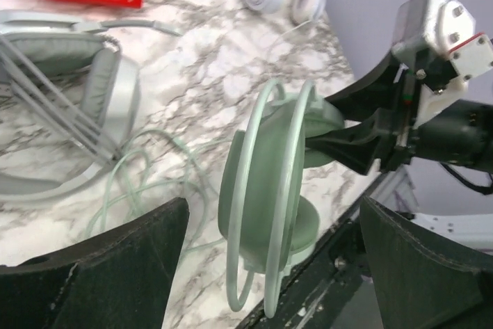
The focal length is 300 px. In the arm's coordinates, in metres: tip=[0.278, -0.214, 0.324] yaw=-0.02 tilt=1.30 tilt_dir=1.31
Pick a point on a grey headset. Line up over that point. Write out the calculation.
Grey headset: at (46, 45)
Spot straight below the gripper: (118, 244)
Error right in the image: about -0.114 m
Error up in the image: about 0.171 m
Image right, in the arm's axes = (cos(yaw), sin(yaw)) = (cos(-0.02), sin(-0.02)) = (1.000, -0.020)
Image up, in the arm's axes = (-sin(yaw), cos(yaw)) = (0.020, 1.000)
Move = error right * image right + error up * image up = -0.114 * (1.000, -0.020) + 0.171 * (0.020, 1.000) = (-0.111, 0.173) m
New position = tip + move = (0.278, -0.214) + (-0.111, 0.173) = (0.167, -0.041) m
Length of the move = sqrt((-0.111)^2 + 0.173^2) = 0.206 m
Lined up already (within 0.02 m)? 0.206 >= 0.02, so no
